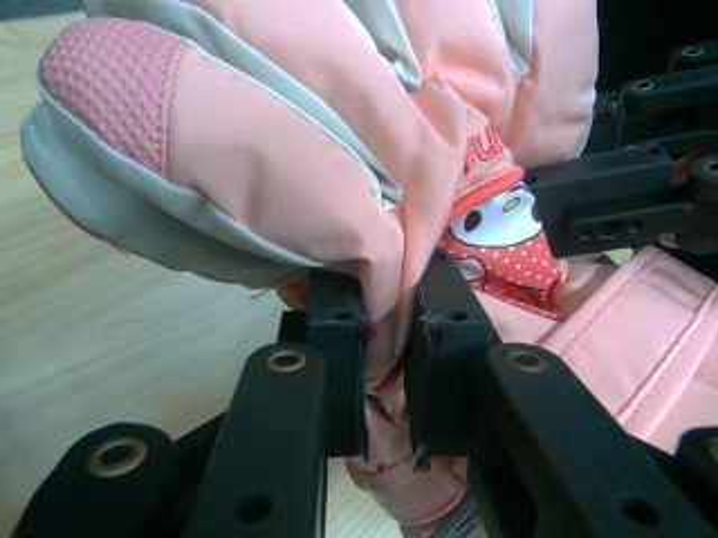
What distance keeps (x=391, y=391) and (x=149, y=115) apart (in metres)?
0.064

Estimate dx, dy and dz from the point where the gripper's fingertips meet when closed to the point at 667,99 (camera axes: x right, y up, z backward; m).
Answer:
(0.075, 0.051, -0.014)

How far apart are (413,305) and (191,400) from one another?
0.197m

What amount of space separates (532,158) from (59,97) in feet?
0.280

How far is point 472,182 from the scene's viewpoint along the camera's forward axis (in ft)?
0.311

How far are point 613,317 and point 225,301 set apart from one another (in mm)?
233

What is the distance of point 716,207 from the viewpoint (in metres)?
0.110

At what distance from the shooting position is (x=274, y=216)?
8.0cm

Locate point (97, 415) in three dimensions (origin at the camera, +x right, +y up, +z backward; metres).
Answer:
(-0.127, -0.072, -0.229)

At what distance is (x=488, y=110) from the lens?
9.5 cm

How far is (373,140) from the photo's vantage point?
84 millimetres

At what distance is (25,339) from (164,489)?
0.232 metres

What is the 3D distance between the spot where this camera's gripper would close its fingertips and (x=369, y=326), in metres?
0.024

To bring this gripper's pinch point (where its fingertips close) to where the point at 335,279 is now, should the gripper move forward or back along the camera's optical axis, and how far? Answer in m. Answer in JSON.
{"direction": "back", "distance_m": 0.025}

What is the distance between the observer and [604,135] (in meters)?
0.135

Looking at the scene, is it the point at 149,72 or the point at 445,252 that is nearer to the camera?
the point at 149,72

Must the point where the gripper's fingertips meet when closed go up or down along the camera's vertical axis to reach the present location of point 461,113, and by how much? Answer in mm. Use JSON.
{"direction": "up", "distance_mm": 36}

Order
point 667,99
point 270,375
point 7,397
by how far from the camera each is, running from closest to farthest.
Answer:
point 270,375, point 667,99, point 7,397

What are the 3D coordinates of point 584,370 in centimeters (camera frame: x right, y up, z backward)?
(3.9, -1.8, -8.6)

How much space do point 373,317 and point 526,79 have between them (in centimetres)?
5.4

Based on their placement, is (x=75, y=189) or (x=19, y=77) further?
(x=19, y=77)

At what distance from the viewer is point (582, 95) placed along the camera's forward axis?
9.8 centimetres

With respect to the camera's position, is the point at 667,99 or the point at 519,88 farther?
the point at 667,99

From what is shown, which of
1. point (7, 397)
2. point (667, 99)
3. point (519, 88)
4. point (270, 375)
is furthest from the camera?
point (7, 397)

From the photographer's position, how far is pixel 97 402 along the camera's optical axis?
23.2 centimetres

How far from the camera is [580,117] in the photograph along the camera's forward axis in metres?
0.099

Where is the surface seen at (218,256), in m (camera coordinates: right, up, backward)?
(-0.026, 0.002, -0.089)
